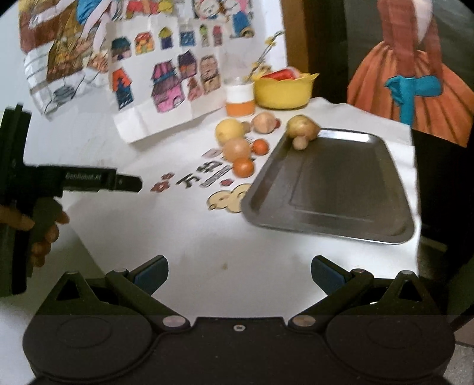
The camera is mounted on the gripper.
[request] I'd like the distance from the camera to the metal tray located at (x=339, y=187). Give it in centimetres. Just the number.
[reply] 28.4
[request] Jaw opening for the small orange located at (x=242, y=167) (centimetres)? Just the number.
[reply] 3.1
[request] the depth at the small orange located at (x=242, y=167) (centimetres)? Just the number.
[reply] 32.1
